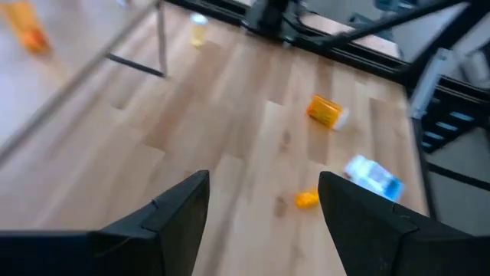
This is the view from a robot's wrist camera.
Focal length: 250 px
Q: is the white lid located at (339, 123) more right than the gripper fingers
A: Yes
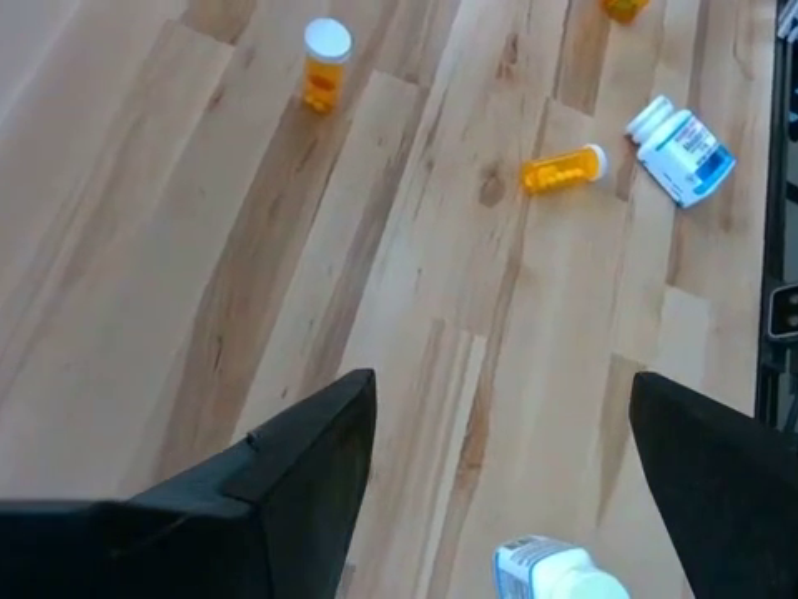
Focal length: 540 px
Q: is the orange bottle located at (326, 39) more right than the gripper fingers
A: No
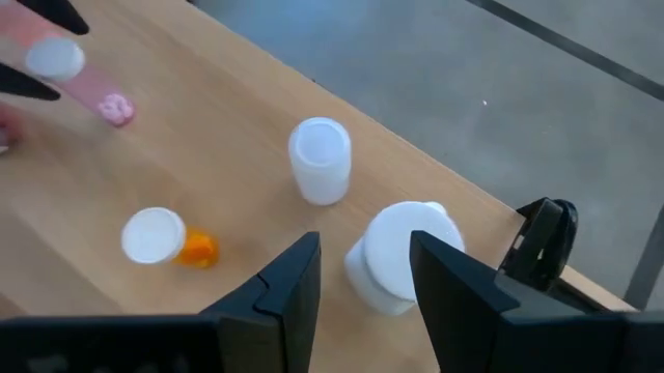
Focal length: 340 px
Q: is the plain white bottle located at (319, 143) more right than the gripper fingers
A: No
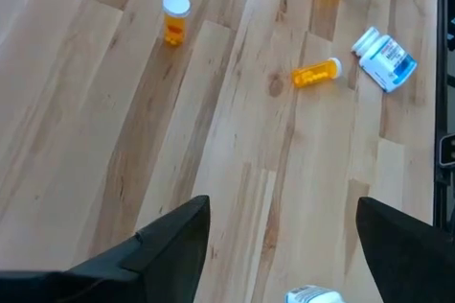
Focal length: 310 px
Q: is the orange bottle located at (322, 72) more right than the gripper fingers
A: Yes
